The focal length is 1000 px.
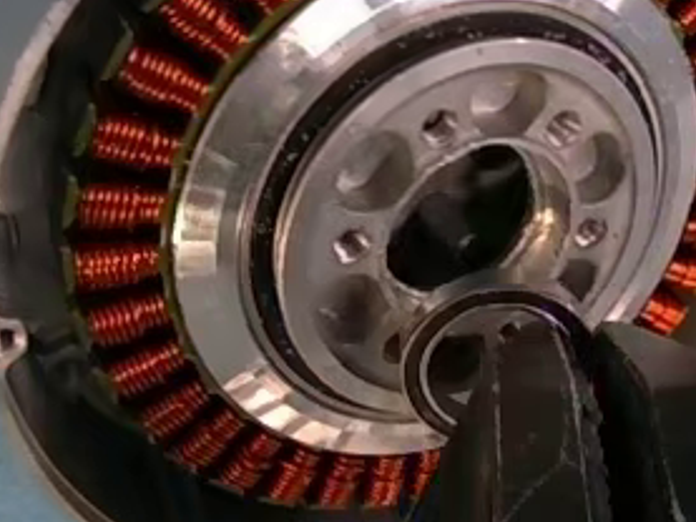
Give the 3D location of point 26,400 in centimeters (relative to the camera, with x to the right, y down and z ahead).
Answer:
(-2.9, 1.3, 9.6)

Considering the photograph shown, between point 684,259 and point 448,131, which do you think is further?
point 684,259

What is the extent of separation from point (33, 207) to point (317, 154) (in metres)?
0.03

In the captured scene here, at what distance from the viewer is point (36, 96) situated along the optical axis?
86 millimetres

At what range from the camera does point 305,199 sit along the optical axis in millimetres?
92

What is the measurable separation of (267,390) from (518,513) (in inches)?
1.64

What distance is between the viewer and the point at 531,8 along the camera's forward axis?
93 mm

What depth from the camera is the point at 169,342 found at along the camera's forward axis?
0.10 metres

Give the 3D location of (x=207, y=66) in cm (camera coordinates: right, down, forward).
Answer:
(-1.2, -1.7, 9.0)

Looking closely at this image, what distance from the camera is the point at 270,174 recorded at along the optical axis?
9.3 cm

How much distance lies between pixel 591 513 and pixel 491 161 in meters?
0.05

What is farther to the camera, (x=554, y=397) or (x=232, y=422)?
(x=232, y=422)

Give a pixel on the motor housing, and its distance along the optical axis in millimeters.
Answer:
[408, 156], 95 millimeters

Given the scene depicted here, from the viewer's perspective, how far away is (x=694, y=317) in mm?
128

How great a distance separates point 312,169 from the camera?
0.299ft

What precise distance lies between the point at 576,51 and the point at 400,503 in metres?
0.06

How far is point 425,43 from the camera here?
3.59 inches
